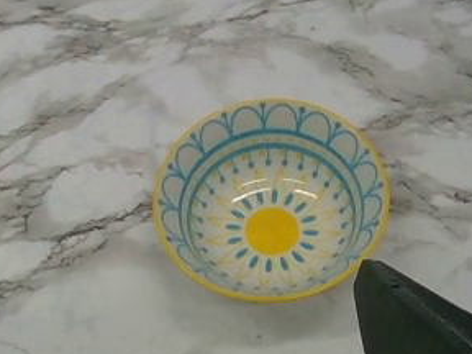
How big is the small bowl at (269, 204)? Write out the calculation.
True size ≈ 12.3 cm
Edge pixels: (154, 200), (389, 200)
Size in the image = 389 − 154 = 235 px
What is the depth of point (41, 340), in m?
0.373
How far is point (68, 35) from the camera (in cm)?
48.7
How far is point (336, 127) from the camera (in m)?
0.358
